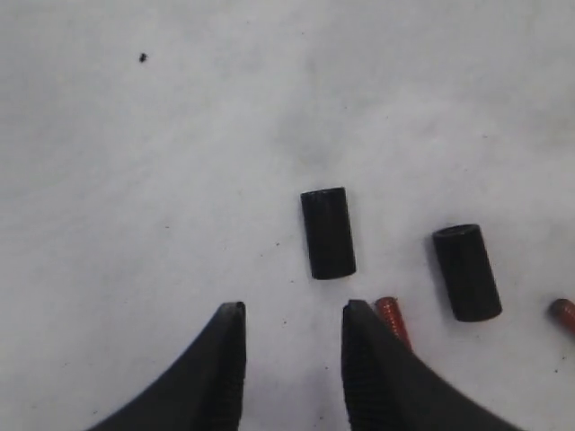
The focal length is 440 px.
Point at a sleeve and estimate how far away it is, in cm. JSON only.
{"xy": [327, 233], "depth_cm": 17.3}
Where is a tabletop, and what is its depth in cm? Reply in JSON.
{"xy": [136, 180], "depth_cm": 18.6}
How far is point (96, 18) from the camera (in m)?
0.183
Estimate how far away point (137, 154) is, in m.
0.186
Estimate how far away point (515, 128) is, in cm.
18.1
